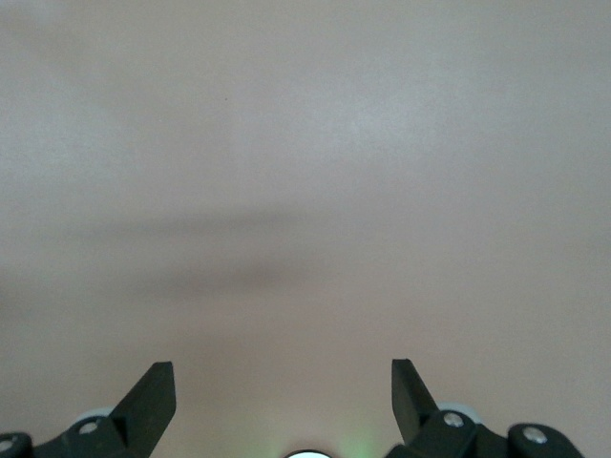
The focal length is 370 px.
**Question:** Of the two, pixel (217, 65) and pixel (140, 403), which one is farther back? Tell me briefly.
**Answer:** For pixel (217, 65) versus pixel (140, 403), the deeper object is pixel (217, 65).

**Question:** Identify whichever of pixel (360, 441) and pixel (48, 156) lies farther from the camera. Use a full sentence.
**Answer:** Of pixel (360, 441) and pixel (48, 156), the camera is farther from pixel (360, 441).

**Question:** Report the depth value at pixel (144, 72). Give it in centimetres. Tell me briefly.
**Answer:** The image puts pixel (144, 72) at a depth of 59 cm.

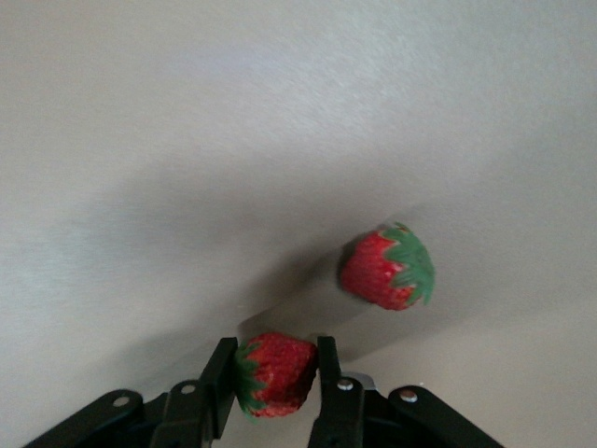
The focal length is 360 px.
**Question:** Report the depth value at pixel (53, 147). Give it in centimetres. Tell me briefly.
**Answer:** The image puts pixel (53, 147) at a depth of 14 cm.

